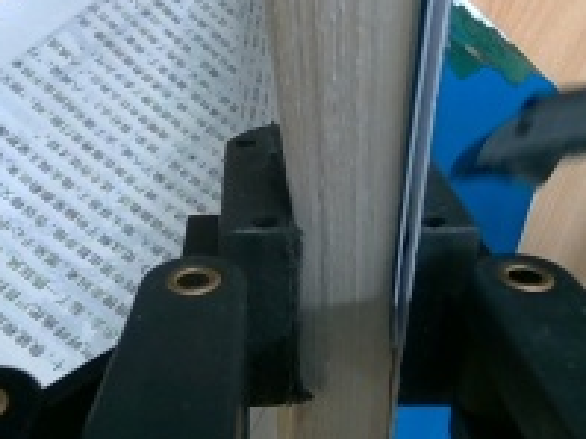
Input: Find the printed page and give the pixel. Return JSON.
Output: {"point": [16, 184]}
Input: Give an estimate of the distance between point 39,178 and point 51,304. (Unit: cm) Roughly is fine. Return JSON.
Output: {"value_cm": 4}
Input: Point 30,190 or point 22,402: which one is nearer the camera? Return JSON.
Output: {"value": "point 22,402"}
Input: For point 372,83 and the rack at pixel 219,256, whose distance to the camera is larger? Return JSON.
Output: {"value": null}
